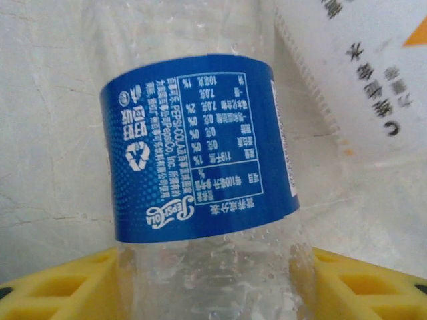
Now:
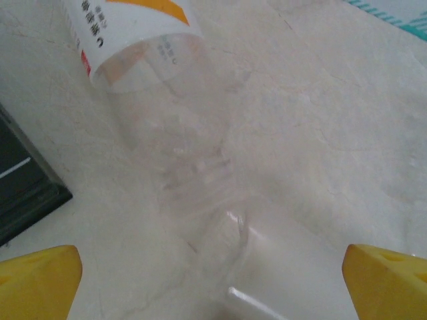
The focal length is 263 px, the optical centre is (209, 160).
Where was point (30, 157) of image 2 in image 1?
out of view
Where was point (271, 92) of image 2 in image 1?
[413, 182]
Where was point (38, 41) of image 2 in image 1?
[44, 222]
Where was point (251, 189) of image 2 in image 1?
out of view
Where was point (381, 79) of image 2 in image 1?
out of view
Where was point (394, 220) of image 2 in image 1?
out of view
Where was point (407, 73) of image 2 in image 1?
out of view
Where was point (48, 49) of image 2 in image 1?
[59, 231]
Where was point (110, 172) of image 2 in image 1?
out of view
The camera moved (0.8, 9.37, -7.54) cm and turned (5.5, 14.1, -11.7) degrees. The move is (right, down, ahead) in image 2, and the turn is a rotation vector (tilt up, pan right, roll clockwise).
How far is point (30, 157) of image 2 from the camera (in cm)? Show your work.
Same point in image 1: out of view, so can't triangulate
Depth ≈ 11.4 cm
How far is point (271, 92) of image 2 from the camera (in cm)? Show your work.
Same point in image 1: (413, 182)
Lens distortion: small
Without the rotation = (413, 182) rotated by (-5.5, -14.1, 11.7) degrees = (318, 233)
Parallax in y = 233 - 92 = 141 px
Pixels from centre = 233 - 160 = 73 px
Depth = (focal length * move down - pixels from centre * move ahead) / parallax = (263 * 9.37 - 73 * (-7.54)) / 141 = (2464.31 - (-550.42)) / 141 = 3014.73 / 141 = 21.4 cm
